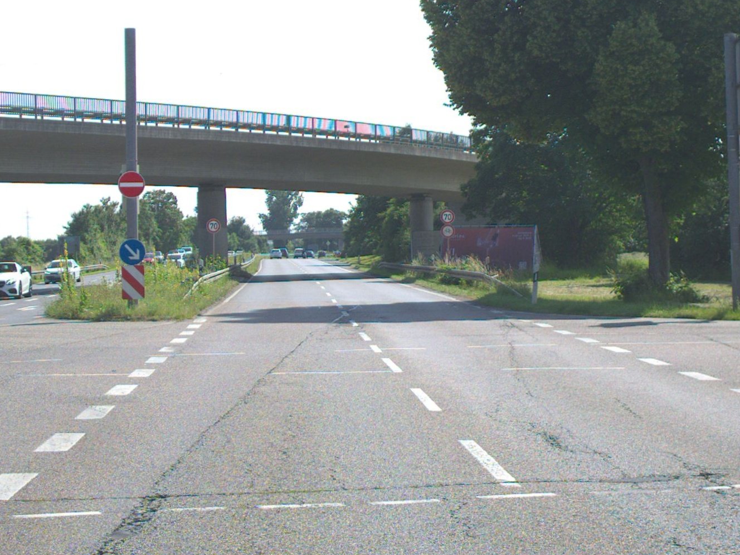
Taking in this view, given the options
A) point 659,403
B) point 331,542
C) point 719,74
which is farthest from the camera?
point 719,74

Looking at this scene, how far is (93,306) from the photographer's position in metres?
42.7

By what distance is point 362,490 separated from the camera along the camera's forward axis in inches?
478

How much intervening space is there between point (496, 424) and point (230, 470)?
12.9 feet

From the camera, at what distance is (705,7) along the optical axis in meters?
50.0

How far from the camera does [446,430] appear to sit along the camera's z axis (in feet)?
52.9

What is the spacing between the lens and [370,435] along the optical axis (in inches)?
623

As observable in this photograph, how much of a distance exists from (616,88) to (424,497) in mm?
40093

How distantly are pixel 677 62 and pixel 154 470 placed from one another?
3766 centimetres

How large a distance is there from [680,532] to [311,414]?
7805 mm

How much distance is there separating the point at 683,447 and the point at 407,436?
2299 mm

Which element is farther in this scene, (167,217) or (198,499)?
(167,217)

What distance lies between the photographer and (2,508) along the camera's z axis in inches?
442

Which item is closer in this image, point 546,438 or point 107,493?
point 107,493

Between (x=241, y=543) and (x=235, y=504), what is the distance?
58.9 inches

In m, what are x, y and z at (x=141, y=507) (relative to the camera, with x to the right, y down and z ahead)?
(-1.36, 1.35, 11.30)

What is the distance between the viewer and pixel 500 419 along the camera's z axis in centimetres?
1718

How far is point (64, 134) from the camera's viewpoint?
79.0 metres

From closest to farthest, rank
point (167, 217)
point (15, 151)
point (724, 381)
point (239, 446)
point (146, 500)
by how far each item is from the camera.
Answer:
1. point (146, 500)
2. point (239, 446)
3. point (724, 381)
4. point (167, 217)
5. point (15, 151)

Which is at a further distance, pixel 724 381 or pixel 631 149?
pixel 631 149

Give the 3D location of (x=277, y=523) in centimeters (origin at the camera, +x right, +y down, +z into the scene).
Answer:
(-52, 137, 1067)

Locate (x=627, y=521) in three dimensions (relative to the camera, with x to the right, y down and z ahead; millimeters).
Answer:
(1457, 1371, 10837)

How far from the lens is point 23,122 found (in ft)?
243
